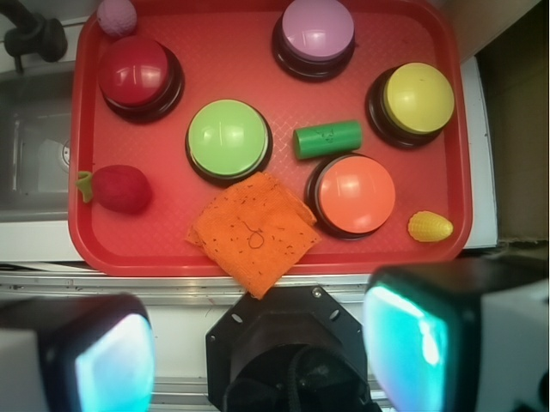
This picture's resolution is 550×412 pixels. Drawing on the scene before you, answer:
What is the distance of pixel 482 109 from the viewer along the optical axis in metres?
0.304

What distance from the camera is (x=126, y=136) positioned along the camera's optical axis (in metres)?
0.292

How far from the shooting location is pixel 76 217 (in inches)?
10.82

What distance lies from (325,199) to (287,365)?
0.144 m

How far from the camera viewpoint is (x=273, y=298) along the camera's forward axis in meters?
0.271

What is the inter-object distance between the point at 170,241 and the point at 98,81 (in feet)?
0.573

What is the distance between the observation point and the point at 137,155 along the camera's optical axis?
291 mm

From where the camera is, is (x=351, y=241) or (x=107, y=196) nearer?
(x=107, y=196)

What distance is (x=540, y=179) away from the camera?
0.256 m

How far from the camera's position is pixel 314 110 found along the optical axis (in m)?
0.295

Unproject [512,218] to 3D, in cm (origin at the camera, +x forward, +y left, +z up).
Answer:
(28.5, -27.3, -0.9)

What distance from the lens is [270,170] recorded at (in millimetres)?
291

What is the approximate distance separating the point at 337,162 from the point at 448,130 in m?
0.138

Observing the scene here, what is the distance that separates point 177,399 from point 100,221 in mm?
200

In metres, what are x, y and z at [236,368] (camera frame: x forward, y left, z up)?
(0.213, 0.019, -0.122)

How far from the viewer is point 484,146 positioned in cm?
30.0

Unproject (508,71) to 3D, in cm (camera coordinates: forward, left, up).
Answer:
(27.7, -27.0, 15.1)

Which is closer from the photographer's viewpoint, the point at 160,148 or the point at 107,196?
the point at 107,196

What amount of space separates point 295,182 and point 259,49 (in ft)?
0.488

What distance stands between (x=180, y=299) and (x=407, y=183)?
0.861ft
